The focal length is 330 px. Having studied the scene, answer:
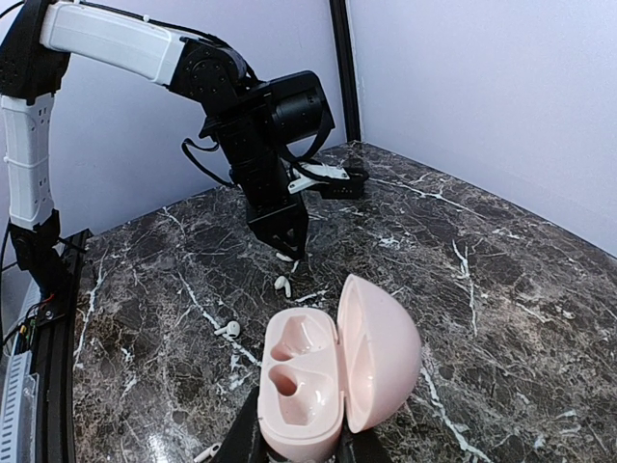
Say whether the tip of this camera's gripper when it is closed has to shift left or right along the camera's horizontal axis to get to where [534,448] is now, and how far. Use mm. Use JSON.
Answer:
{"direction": "right", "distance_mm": 52}

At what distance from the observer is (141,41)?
261 millimetres

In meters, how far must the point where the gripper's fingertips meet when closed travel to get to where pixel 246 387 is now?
0.230

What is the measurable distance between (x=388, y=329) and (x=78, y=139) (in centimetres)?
72.3

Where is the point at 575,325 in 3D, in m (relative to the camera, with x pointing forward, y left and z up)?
(0.269, -0.307, -0.104)

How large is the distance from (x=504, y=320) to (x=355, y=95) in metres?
0.692

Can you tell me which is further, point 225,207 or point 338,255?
point 225,207

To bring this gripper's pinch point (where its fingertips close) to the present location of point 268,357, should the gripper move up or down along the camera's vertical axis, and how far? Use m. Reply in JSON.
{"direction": "up", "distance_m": 0.018}

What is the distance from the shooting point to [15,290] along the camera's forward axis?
480 millimetres

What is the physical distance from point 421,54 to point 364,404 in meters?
0.684

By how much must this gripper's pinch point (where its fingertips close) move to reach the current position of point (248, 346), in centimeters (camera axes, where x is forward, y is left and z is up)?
(24.4, 5.5, -7.1)

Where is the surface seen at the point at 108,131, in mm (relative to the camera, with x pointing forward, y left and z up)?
(593, 401, 211)

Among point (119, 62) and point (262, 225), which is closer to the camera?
point (119, 62)

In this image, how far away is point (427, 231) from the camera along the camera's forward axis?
0.464m

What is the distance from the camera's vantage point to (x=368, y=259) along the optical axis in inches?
16.98

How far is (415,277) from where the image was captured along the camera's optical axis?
15.25 inches

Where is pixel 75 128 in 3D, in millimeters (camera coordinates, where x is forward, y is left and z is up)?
(555, 464, 215)

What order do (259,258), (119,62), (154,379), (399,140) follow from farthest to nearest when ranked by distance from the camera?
(399,140) > (259,258) > (154,379) > (119,62)

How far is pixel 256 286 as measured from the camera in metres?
0.418

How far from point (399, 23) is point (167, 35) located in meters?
0.527

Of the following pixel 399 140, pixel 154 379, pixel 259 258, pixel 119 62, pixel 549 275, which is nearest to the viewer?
pixel 119 62

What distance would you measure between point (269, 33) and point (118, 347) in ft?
2.294

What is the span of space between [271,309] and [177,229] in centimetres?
29.3

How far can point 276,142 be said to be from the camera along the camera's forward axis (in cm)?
34.4

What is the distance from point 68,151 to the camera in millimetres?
566

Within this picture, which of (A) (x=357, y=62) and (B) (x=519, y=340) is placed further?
(A) (x=357, y=62)

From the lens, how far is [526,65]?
389 mm
